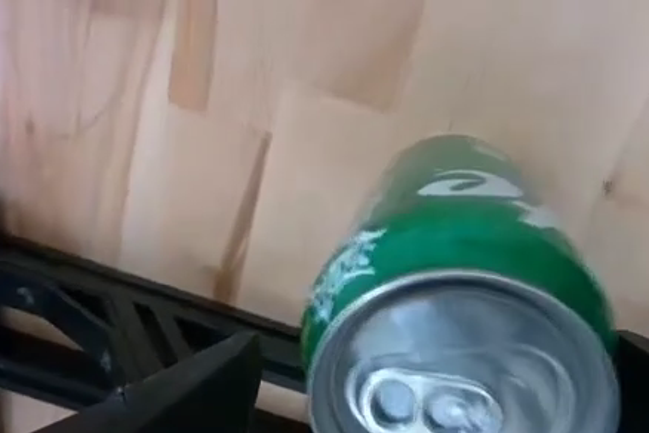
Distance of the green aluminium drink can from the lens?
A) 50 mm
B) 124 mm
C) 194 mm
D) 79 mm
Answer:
D) 79 mm
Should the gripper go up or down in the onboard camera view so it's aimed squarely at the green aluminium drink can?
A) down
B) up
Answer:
B) up
